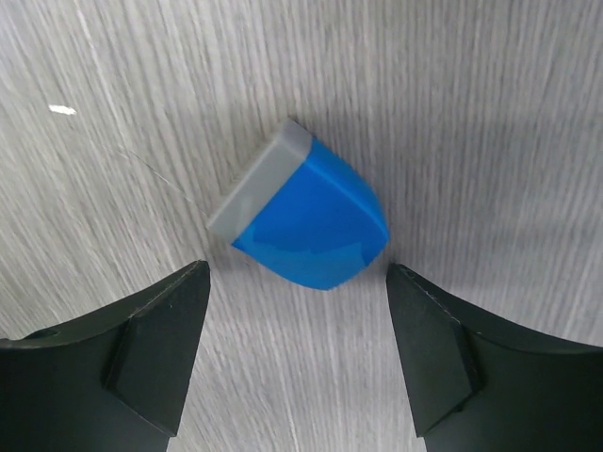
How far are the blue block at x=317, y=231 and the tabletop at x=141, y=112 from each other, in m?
0.072m
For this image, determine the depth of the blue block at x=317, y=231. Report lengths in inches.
4.8in
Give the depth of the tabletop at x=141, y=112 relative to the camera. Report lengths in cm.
12.4cm
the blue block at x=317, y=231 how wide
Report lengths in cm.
5.2cm
